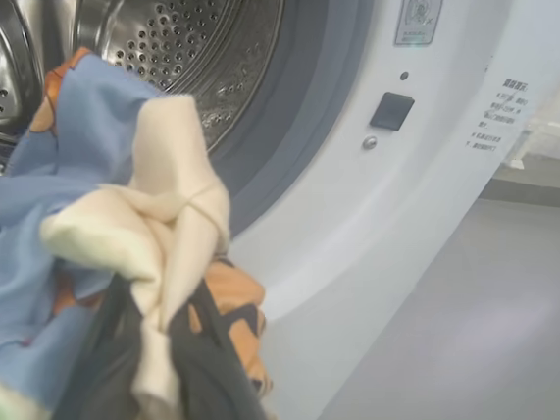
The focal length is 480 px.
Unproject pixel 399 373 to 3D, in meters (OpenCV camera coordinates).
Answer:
(0.175, 0.249, 0.811)

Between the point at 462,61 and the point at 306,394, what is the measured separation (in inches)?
12.34

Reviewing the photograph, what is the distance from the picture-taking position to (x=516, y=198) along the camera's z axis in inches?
61.01

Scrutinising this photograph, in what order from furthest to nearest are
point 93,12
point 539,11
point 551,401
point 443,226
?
point 551,401, point 93,12, point 443,226, point 539,11

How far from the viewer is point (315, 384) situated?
0.46 m

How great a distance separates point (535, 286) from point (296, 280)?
3.235 feet

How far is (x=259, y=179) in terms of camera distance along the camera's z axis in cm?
30.0

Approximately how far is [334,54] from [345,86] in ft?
0.07

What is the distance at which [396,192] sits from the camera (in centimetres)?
34.1

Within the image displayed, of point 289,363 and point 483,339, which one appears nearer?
point 289,363

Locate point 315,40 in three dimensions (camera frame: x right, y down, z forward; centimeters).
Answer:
(1.8, -8.8, 26.3)

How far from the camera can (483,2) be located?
276 millimetres

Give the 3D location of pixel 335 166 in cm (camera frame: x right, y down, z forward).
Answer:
(3.3, -2.7, 32.0)

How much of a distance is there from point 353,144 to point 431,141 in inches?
1.85

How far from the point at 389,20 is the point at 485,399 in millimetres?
737

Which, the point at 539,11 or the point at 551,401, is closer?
the point at 539,11

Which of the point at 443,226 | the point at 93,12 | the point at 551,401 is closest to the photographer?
the point at 443,226

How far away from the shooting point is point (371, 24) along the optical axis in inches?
10.34

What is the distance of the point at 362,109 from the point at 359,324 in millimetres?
193

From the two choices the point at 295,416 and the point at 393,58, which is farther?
the point at 295,416

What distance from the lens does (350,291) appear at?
0.38m

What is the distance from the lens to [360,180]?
33.5cm

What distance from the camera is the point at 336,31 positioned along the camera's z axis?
0.26 meters
